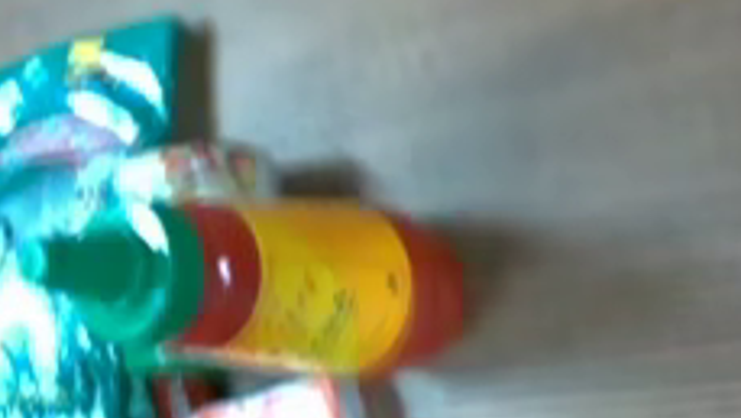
Prompt: Placing cropped thumbnails of the bottle at (279,283) and the green lid side by side in their original left-to-right order, which would be at the left end, the green lid or the bottle at (279,283)?
Response: The green lid

Prompt: If the bottle at (279,283) were turned to face the green lid, would it be facing to the left or right in the photo?
Response: Left

